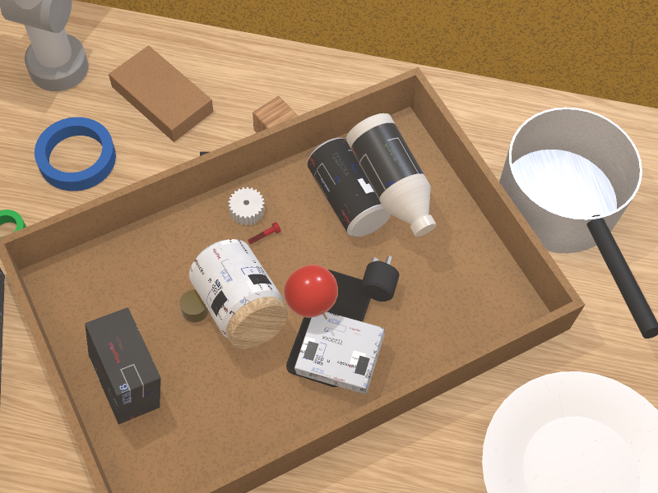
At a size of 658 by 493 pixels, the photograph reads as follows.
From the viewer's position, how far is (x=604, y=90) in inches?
58.63

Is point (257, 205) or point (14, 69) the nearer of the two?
point (257, 205)

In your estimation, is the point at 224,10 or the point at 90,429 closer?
the point at 90,429

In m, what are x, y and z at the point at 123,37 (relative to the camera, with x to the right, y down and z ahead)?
(-0.302, -0.308, 1.432)

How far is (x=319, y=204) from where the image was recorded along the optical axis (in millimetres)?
1305

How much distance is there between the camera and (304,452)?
1102 mm

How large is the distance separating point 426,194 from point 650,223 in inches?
13.07

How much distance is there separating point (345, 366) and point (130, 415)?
10.21 inches

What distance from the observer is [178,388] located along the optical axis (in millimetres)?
1178

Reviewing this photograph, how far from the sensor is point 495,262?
127.2 cm

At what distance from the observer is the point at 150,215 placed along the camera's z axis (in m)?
1.289

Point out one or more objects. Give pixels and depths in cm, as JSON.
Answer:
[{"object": "cap", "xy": [192, 306], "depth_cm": 120.3}]

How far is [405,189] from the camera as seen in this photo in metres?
1.189

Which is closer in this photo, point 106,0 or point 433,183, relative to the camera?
point 433,183

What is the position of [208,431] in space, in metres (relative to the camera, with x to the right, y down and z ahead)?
(-0.143, 0.220, 1.154)

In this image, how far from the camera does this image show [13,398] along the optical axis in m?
1.169

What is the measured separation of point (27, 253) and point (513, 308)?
619mm

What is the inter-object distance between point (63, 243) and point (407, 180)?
1.463 feet
